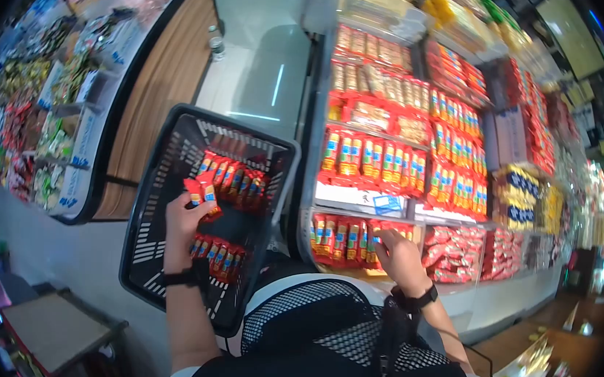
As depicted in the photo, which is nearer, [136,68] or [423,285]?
[423,285]

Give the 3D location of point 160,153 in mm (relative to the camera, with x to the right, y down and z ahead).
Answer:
(-328, -83, 442)

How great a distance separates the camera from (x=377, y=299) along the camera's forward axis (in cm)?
35.0

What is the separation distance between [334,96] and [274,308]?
0.479 metres

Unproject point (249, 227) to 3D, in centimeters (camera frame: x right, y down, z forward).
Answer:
(-16.4, 12.1, 68.5)

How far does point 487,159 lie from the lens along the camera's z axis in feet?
1.858

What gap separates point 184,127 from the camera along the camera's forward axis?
51.9 centimetres

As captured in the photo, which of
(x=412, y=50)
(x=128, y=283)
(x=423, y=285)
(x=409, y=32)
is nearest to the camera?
(x=423, y=285)

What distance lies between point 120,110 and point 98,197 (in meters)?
0.326

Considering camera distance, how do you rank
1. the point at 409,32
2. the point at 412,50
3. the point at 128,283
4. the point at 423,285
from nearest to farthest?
the point at 423,285 → the point at 128,283 → the point at 409,32 → the point at 412,50

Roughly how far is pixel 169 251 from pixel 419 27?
0.900 m

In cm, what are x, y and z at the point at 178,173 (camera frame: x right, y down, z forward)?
(-33.5, -4.1, 54.5)

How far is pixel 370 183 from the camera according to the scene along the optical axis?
1.730ft

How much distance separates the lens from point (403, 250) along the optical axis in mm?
366

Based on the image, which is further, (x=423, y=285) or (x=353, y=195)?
(x=353, y=195)

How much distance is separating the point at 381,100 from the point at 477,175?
1.299 ft

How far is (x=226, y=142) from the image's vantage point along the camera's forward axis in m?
0.685

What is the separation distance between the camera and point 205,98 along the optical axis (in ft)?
4.255

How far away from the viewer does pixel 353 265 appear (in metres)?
0.523

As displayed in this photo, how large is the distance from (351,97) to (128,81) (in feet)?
2.596

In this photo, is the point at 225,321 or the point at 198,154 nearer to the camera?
the point at 225,321

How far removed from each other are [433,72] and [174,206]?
76.5 centimetres

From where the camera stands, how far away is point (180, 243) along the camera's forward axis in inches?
13.68
